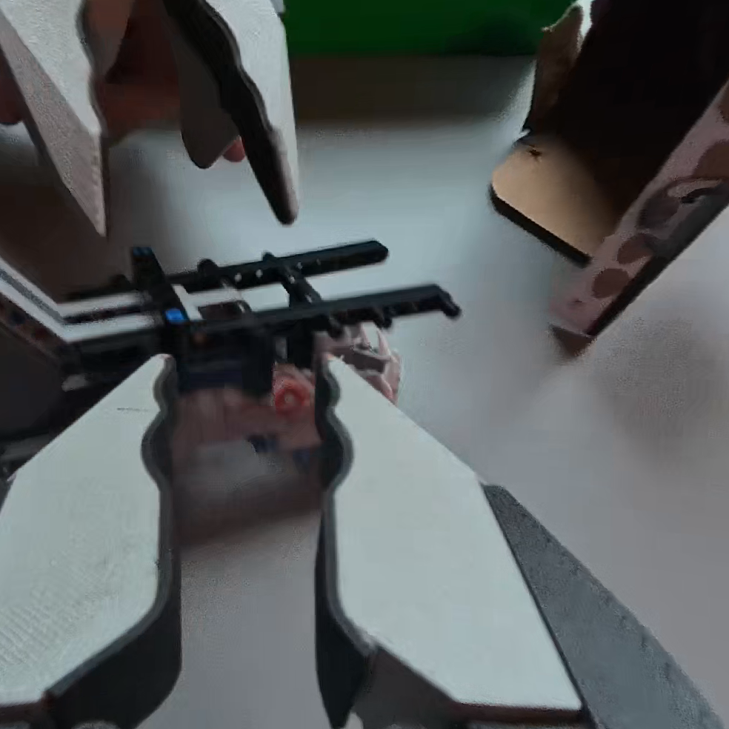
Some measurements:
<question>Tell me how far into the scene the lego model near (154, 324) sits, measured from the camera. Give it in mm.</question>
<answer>about 156 mm</answer>
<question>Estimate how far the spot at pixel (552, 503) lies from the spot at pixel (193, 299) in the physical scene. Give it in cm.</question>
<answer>about 17.0 cm</answer>
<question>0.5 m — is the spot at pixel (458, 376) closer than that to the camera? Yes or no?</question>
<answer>yes</answer>
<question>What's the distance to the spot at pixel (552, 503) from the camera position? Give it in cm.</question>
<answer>about 25.7 cm</answer>
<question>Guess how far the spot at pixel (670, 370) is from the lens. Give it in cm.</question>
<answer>about 30.9 cm</answer>
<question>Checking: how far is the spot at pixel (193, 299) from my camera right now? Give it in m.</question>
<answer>about 0.164 m</answer>
